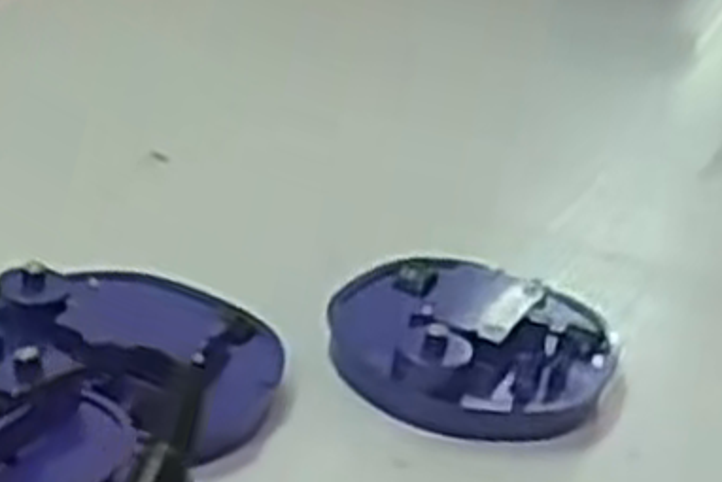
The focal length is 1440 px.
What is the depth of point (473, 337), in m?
0.541
